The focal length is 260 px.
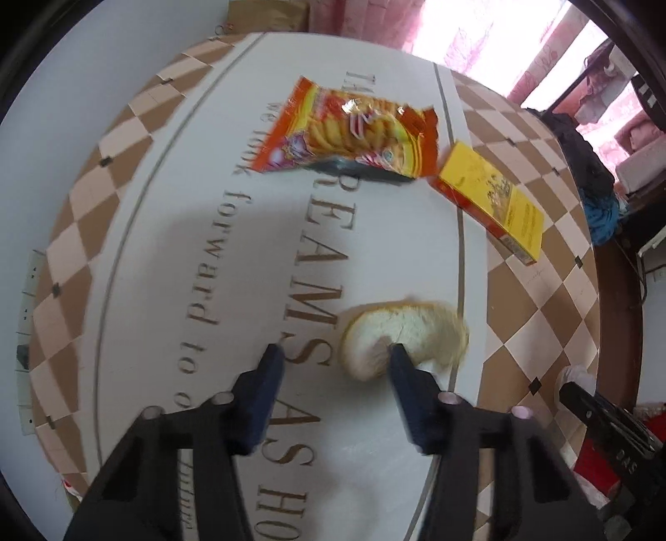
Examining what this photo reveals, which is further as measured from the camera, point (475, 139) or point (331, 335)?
point (475, 139)

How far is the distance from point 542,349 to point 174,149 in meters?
0.310

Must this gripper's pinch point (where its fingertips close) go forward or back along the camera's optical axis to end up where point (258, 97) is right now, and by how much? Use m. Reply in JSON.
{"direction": "forward", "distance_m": 0.032}

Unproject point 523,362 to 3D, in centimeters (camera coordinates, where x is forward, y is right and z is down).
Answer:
(13.4, 13.0, 5.5)

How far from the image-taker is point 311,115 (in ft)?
0.452

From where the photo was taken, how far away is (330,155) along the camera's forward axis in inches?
5.31

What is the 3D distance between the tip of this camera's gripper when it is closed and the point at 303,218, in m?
0.073

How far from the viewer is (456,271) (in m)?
0.143

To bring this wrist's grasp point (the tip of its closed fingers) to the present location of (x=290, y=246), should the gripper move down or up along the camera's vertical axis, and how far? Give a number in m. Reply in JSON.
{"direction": "up", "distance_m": 0.054}

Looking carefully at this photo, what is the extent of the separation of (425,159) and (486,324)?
0.110m

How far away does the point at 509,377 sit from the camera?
5.15 inches

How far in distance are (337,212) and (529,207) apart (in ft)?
0.504

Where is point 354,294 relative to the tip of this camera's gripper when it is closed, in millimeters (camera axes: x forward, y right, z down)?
(2, 10, -28)

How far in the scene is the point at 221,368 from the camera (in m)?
0.115

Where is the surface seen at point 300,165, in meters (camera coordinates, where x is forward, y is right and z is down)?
(0.144, -0.021, -0.071)

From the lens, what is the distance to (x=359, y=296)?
13.2 centimetres

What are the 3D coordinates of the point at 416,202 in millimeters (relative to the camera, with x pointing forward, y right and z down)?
(151, 52, -51)

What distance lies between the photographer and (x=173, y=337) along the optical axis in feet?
0.379

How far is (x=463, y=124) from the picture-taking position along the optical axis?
0.181 m

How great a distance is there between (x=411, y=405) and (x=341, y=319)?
60 mm

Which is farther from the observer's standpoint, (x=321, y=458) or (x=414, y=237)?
(x=414, y=237)

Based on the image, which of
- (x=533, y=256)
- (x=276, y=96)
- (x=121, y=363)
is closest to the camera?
(x=121, y=363)

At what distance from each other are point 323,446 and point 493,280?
0.144m

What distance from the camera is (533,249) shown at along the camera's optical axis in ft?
0.469

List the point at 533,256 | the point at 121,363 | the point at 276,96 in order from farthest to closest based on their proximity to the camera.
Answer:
the point at 276,96, the point at 533,256, the point at 121,363

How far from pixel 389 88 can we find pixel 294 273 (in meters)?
0.195

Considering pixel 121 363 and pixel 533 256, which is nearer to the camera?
pixel 121 363
